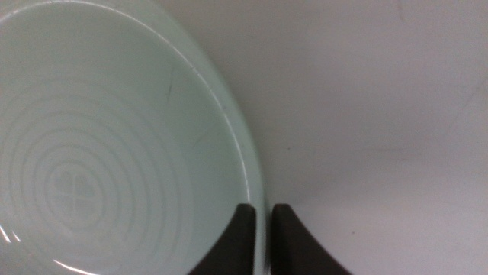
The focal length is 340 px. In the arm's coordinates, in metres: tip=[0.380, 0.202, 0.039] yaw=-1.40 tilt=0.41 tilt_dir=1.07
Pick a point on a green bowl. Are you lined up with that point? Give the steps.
Green bowl: pixel (114, 145)
Where the gripper would land: (263, 229)
Error right in the picture ≈ -0.071 m
Error up in the picture ≈ 0.023 m
Picture right, in the arm's axes = (cos(yaw), sin(yaw)) = (cos(-1.40), sin(-1.40)) = (0.170, -0.985)
Picture up, in the arm's axes = (-sin(yaw), cos(yaw)) = (0.985, 0.170)
Move = error right × picture right + error up × picture up = -0.071 × (0.170, -0.985) + 0.023 × (0.985, 0.170) = (0.011, 0.074) m
Target = tip + move = (0.380, 0.202) + (0.011, 0.074) = (0.391, 0.276) m
Length of the move = √(0.011² + 0.074²) = 0.075 m
Lined up (within 0.02 m)? 0.075 ≥ 0.02, so no
